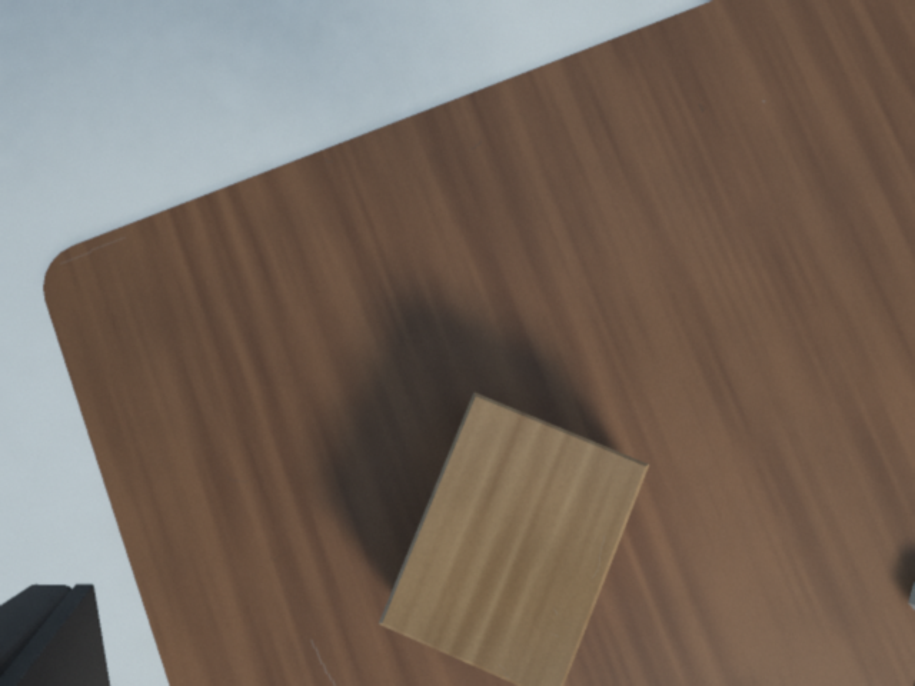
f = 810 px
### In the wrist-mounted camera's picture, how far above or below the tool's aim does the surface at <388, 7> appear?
Approximately 8.9 cm up.

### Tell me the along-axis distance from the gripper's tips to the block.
7.4 cm.

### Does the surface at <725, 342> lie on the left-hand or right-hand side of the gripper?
Hmm, right.

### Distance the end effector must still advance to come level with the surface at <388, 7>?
It's 16.4 cm.

